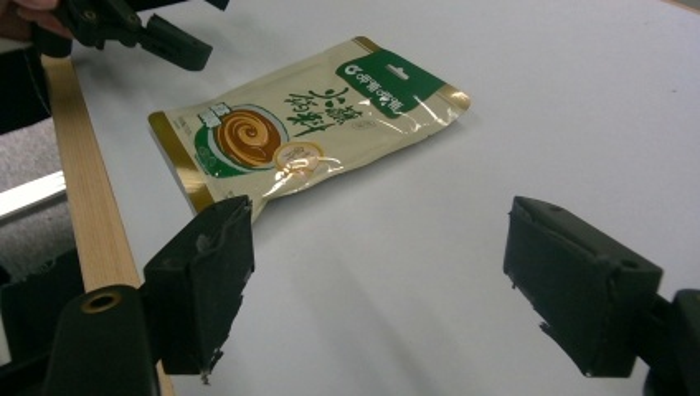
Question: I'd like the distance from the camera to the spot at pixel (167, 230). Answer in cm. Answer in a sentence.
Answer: The camera is 20.2 centimetres from the spot at pixel (167, 230).

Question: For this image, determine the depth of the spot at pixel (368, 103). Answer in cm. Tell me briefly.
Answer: Approximately 25.0 centimetres.

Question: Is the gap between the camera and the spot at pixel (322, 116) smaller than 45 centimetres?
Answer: Yes

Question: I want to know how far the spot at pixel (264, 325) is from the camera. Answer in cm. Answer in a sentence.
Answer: That's 17.0 centimetres.

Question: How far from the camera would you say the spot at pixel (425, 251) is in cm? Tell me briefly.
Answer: 19.1 centimetres.

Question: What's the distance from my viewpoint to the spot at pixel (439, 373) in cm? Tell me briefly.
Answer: 15.6 centimetres.

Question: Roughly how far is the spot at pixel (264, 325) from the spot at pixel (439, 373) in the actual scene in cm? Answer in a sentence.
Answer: It comes to 8.2 centimetres.

